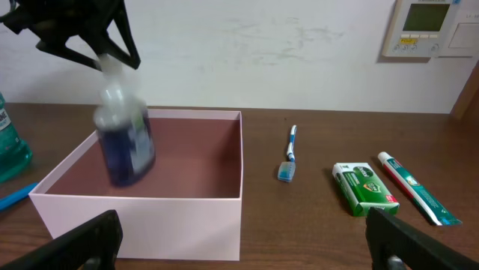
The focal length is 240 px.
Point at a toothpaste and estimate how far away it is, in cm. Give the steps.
Position in the image: (439, 216)
Opposite edges: (378, 157), (449, 225)
Span in pixels = √((449 − 378)² + (225 − 157)²) = 98 px
Actual span ≈ 13.8 cm
Distance = focal length × actual span ÷ span in pixels = 240 × 13.8 ÷ 98 = 33.8 cm
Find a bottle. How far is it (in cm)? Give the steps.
Position in the image: (120, 117)
Opposite edges: (96, 125), (146, 112)
Span in pixels = √((146 − 96)² + (125 − 112)²) = 52 px
Actual span ≈ 6.2 cm
Distance = focal length × actual span ÷ span in pixels = 240 × 6.2 ÷ 52 = 28.6 cm
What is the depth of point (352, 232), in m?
0.296
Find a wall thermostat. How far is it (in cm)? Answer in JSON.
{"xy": [423, 18], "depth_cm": 50.6}
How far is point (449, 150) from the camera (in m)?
0.472
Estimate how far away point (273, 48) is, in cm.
55.8
